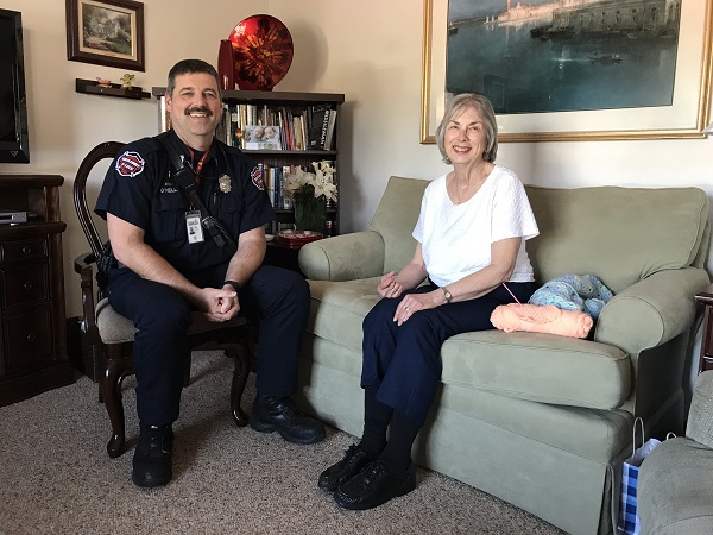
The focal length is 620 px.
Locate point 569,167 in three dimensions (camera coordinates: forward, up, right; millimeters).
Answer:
(2531, 411, 873)

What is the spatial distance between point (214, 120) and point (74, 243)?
4.18ft

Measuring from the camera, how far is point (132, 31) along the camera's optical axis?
3031 mm

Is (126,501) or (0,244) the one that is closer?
(126,501)

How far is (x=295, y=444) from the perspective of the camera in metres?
2.04

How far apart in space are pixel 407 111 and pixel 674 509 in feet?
8.02

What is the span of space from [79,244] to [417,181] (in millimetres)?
1646

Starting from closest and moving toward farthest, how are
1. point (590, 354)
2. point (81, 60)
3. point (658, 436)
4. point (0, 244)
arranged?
point (590, 354)
point (658, 436)
point (0, 244)
point (81, 60)

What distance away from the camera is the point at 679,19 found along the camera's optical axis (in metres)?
2.21

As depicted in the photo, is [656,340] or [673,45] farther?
[673,45]

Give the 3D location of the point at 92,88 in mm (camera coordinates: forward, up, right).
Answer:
(2834, 819, -1211)

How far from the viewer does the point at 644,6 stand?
2270 millimetres

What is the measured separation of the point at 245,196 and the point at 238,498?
1014 millimetres

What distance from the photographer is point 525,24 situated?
8.49ft

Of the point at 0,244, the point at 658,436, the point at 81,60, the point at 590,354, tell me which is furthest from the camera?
the point at 81,60

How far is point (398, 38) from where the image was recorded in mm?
3092

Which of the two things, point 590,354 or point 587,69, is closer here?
point 590,354

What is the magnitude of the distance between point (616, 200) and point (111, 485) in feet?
6.03

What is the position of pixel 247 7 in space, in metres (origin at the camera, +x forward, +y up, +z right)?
(3.57, 1.50, -0.63)

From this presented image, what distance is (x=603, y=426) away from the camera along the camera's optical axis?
4.90 ft

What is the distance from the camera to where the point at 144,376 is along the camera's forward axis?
5.90 feet

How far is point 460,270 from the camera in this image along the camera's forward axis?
193 cm

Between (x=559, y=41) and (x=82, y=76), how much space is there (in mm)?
2122
